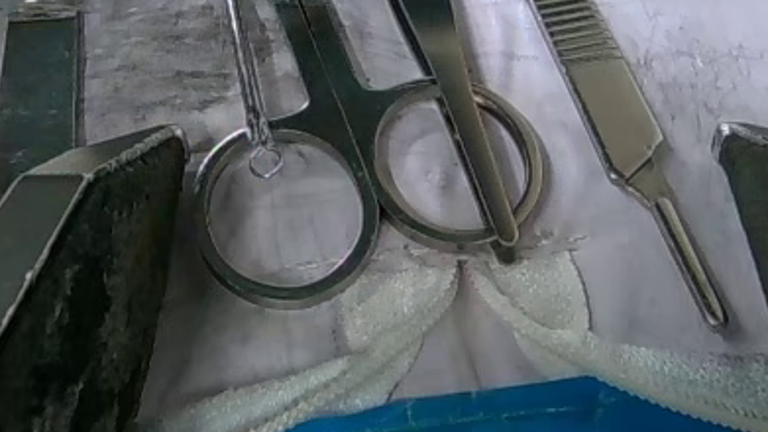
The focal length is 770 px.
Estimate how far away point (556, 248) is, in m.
0.097
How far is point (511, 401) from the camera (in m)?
0.085
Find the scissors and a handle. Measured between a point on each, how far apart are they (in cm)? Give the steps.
Scissors: pixel (344, 118), depth ≈ 10.7 cm
Handle: pixel (666, 215), depth ≈ 9.9 cm
Offset in the image plane ≈ 4.4 cm
Depth offset = 10.7 − 9.9 = 0.8 cm
Total distance = √(offset in the image plane² + depth offset²) = √(4.4² + 0.8²) = 4.5 cm
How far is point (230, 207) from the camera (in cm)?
10.1
